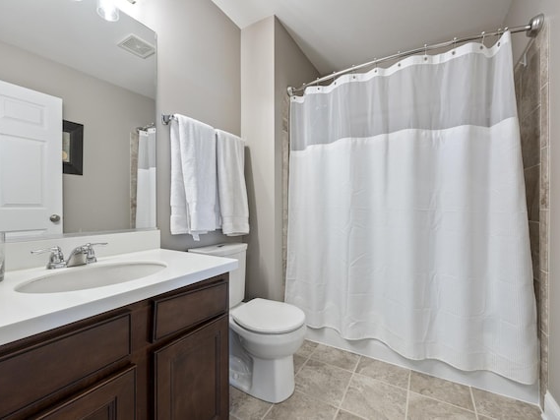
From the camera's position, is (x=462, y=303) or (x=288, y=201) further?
(x=288, y=201)

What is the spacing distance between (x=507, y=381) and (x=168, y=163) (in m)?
2.20

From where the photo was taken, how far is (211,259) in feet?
3.75

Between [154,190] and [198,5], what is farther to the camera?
[198,5]

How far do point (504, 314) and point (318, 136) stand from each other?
4.96ft

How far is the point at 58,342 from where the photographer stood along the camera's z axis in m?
0.58

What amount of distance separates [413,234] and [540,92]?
0.91 metres

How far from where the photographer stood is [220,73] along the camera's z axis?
1.85m

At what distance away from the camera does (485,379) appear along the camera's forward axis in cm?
148

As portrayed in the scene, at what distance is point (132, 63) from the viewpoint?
4.38 ft

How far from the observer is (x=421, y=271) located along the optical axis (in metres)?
1.61

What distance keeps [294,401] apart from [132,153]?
5.08ft

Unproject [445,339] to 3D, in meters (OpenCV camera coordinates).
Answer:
(0.96, 0.76, 1.54)

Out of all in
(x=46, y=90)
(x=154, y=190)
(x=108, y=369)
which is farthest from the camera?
(x=154, y=190)

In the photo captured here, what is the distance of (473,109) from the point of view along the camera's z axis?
1479 millimetres

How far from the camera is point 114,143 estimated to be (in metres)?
1.24

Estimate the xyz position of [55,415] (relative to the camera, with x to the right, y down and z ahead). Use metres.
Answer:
(-0.51, 0.47, 0.57)

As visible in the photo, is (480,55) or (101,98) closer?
(101,98)

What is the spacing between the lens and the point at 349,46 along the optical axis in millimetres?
2187

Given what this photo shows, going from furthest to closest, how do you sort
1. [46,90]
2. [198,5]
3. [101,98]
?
[198,5] > [101,98] > [46,90]

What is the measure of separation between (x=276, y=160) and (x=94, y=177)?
3.75 ft

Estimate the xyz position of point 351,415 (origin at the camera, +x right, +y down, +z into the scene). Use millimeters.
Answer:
(350, 1007, 1283)

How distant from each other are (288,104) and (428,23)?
1.14m
